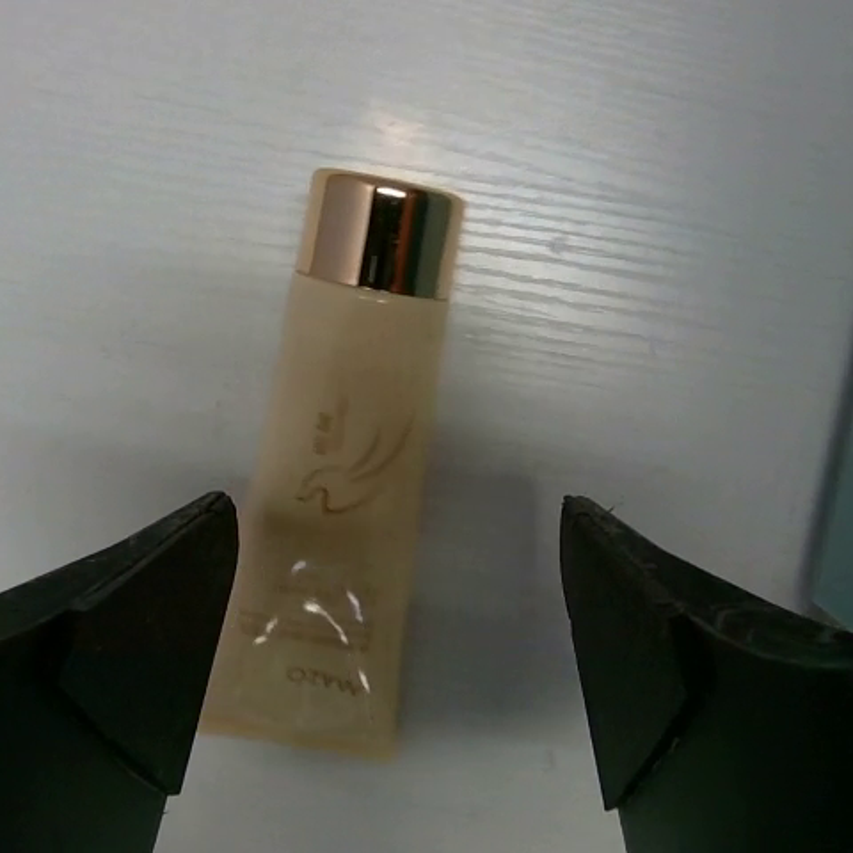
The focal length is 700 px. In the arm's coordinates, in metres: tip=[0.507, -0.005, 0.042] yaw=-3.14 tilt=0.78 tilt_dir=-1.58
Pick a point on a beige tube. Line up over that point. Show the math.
Beige tube: at (310, 656)
Going straight down, the gripper lands at: (397, 498)
Error right in the picture ≈ -0.022 m
Error up in the picture ≈ -0.041 m
Picture right, in the arm's axes = (cos(yaw), sin(yaw)) = (cos(-3.14), sin(-3.14)) = (-1.000, -0.002)
Picture up, in the arm's axes = (-sin(yaw), cos(yaw)) = (0.002, -1.000)
Move = error right · picture right + error up · picture up = -0.022 · (-1.000, -0.002) + (-0.041) · (0.002, -1.000) = (0.022, 0.041) m
New position = tip + move = (0.507, -0.005) + (0.022, 0.041) = (0.529, 0.036) m
Length of the move = √(0.022² + 0.041²) = 0.047 m
Lined up before the move (within 0.02 m)? 0.047 ≥ 0.02, so no
